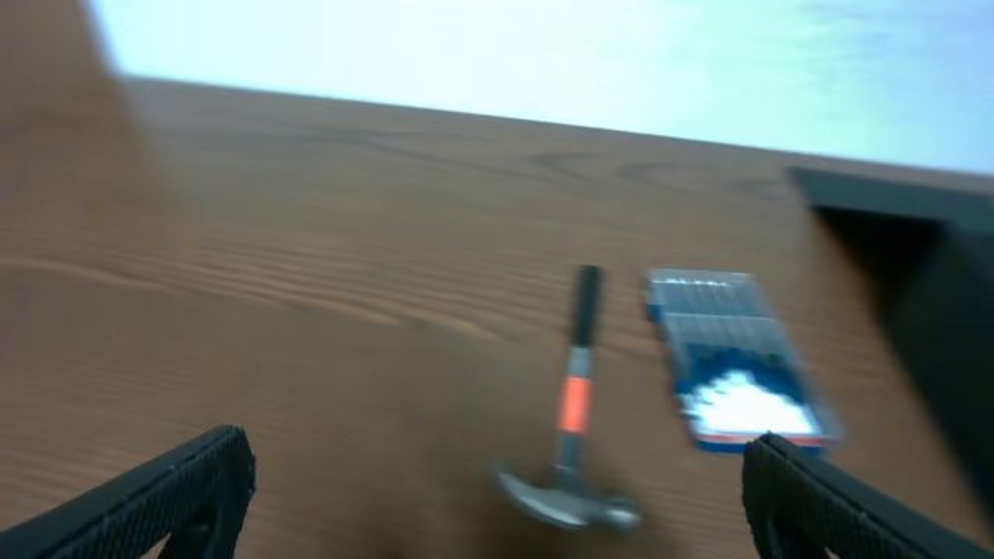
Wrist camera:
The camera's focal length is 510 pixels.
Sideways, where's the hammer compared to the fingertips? Right by 28 mm
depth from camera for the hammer 215 mm
